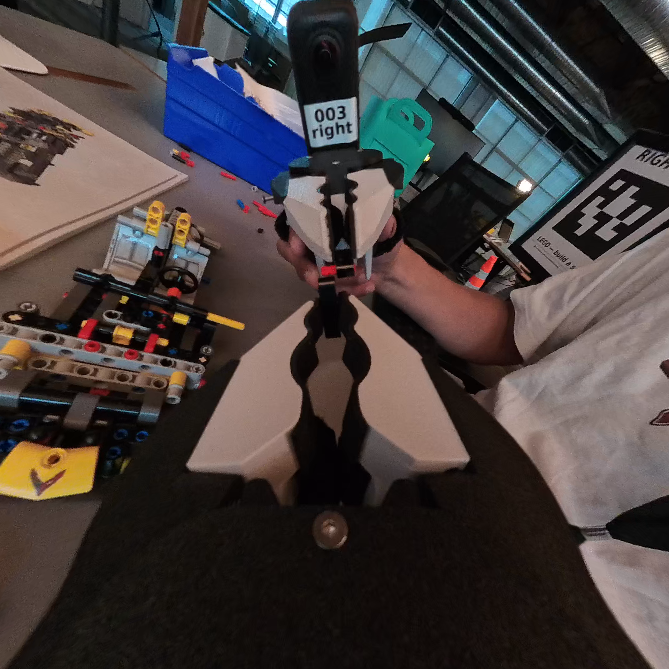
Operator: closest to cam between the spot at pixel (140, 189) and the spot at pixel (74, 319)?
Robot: the spot at pixel (74, 319)
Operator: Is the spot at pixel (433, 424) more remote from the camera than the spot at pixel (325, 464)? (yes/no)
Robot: no
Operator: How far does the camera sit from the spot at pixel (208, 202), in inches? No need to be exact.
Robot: 14in
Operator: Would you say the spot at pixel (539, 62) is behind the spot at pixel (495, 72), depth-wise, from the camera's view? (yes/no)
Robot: no
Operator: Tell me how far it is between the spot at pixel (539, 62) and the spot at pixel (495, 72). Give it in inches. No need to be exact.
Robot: 40in
